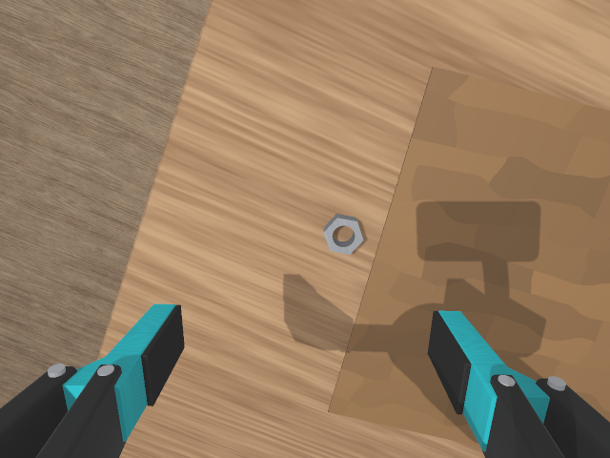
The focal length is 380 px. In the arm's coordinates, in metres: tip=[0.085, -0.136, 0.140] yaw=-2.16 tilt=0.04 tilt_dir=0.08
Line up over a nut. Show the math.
Nut: pixel (348, 243)
Going straight down, the gripper lands at: (312, 238)
Gap right in the image ≈ 0.027 m
Gap up in the image ≈ -0.001 m
Image right, in the arm's axes = (cos(yaw), sin(yaw)) = (cos(-2.16), sin(-2.16)) = (-0.556, -0.831)
Image up, in the arm's axes = (-sin(yaw), cos(yaw)) = (0.831, -0.556)
Move = gap right × image right + gap up × image up = 0.027 × (-0.556, -0.831) + (-0.001) × (0.831, -0.556) = (-0.016, -0.022) m
Target = tip + move = (0.085, -0.136) + (-0.016, -0.022) = (0.069, -0.158) m
Length of the move = √((-0.016)² + (-0.022)²) = 0.027 m
Lined up before moving (within 0.02 m)? 0.027 ≥ 0.02, so no
